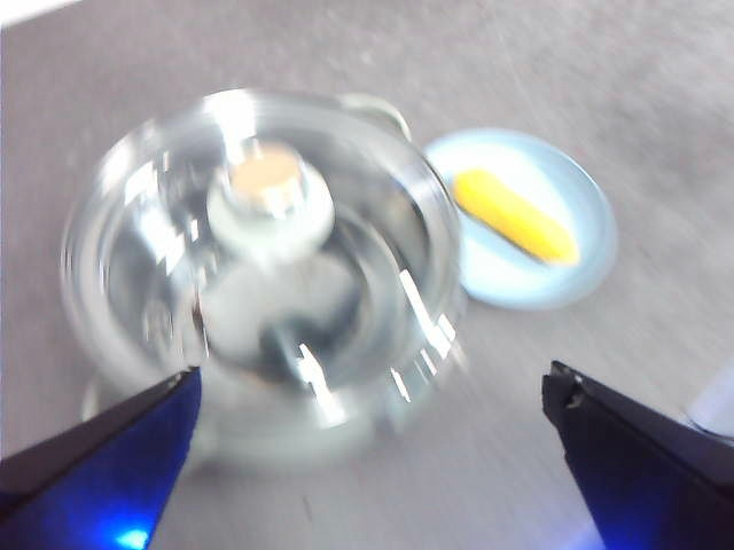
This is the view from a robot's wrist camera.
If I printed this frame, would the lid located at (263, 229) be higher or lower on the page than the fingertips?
higher
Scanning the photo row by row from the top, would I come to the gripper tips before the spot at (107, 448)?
yes
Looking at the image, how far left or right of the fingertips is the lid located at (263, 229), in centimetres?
6.3 cm left
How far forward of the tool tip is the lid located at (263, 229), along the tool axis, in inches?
~6.5 in
